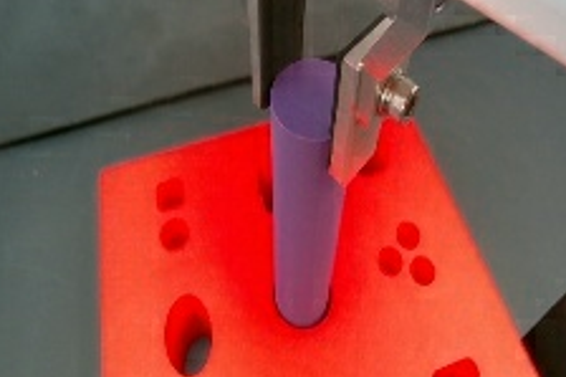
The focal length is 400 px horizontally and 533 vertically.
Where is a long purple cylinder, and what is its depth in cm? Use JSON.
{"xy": [307, 203], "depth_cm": 15.9}
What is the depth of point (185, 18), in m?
0.364
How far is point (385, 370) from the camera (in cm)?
21.7
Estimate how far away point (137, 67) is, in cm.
36.2
